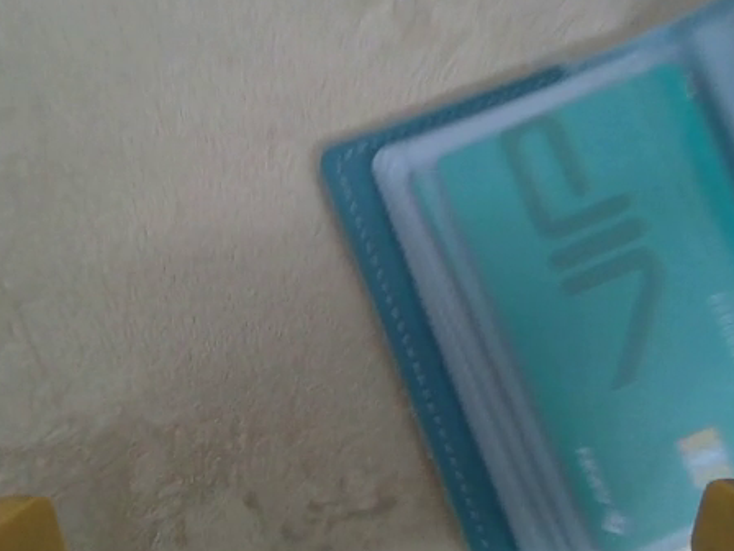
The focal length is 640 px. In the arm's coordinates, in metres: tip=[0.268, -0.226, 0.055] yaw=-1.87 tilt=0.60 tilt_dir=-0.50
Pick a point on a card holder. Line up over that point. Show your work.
Card holder: at (605, 328)
Going straight down, the gripper lands at: (344, 473)
Error right in the image ≈ 0.052 m
Error up in the image ≈ 0.030 m
Image right, in the arm's axes = (cos(yaw), sin(yaw)) = (cos(-1.87), sin(-1.87)) = (-0.295, -0.956)
Image up, in the arm's axes = (-sin(yaw), cos(yaw)) = (0.956, -0.295)
Move = error right * image right + error up * image up = 0.052 * (-0.295, -0.956) + 0.030 * (0.956, -0.295) = (0.013, -0.059) m
Target = tip + move = (0.268, -0.226) + (0.013, -0.059) = (0.281, -0.285) m
Length of the move = sqrt(0.013^2 + (-0.059)^2) = 0.060 m
Lined up already (within 0.02 m)? 0.060 >= 0.02, so no
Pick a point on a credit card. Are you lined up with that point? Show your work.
Credit card: at (634, 305)
Going straight down, the gripper lands at: (344, 473)
Error right in the image ≈ 0.058 m
Error up in the image ≈ 0.035 m
Image right, in the arm's axes = (cos(yaw), sin(yaw)) = (cos(-1.87), sin(-1.87)) = (-0.295, -0.956)
Image up, in the arm's axes = (-sin(yaw), cos(yaw)) = (0.956, -0.295)
Move = error right * image right + error up * image up = 0.058 * (-0.295, -0.956) + 0.035 * (0.956, -0.295) = (0.016, -0.066) m
Target = tip + move = (0.268, -0.226) + (0.016, -0.066) = (0.284, -0.292) m
Length of the move = sqrt(0.016^2 + (-0.066)^2) = 0.068 m
Lined up (within 0.02 m)? 0.068 >= 0.02, so no
